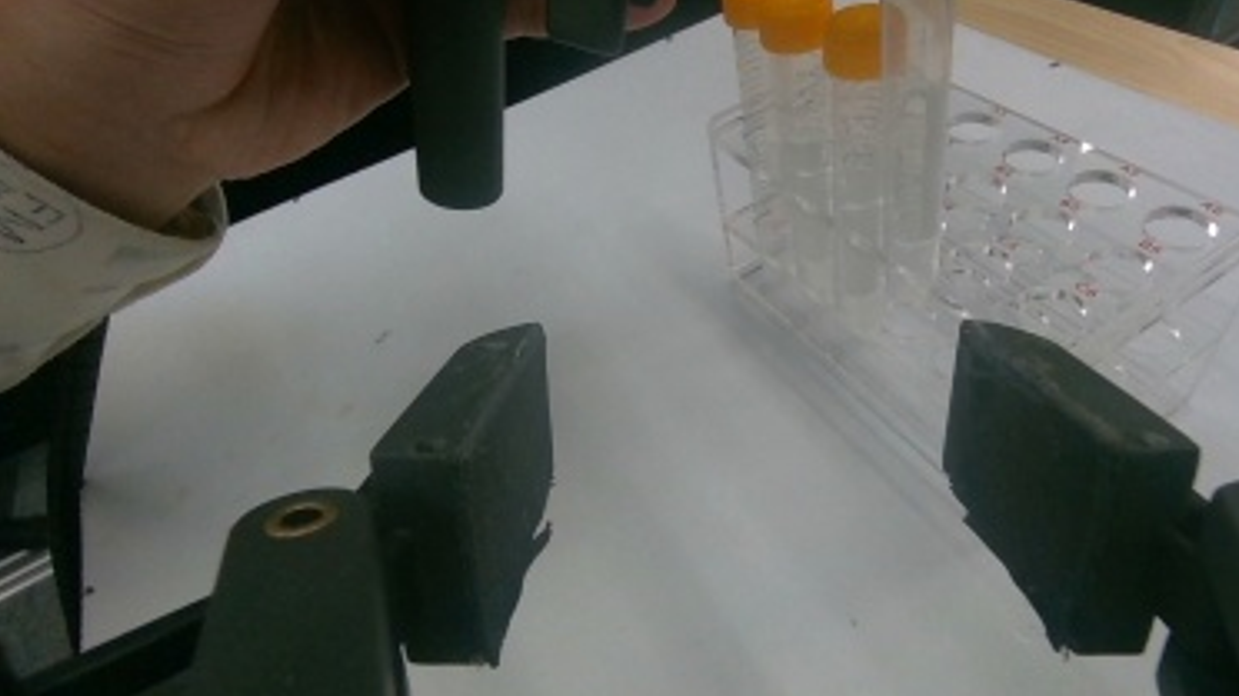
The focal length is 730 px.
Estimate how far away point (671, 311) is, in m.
0.30
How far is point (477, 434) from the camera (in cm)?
7.6
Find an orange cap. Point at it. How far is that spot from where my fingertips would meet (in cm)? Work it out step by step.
Where the fingertips would meet: pixel (755, 425), depth ~ 11.2 cm
Orange cap: pixel (784, 31), depth ~ 19.7 cm
Ahead = object depth - fingertip depth = 19.7 - 11.2 = 8.5 cm
Right of the fingertips ~ 1.5 cm
Down from the fingertips ~ -10.2 cm
Straight-line distance = sqrt(ahead**2 + right**2 + down**2) = sqrt(8.5**2 + 1.5**2 + (-10.2)**2) = 13.4 cm
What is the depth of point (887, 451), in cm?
24.2
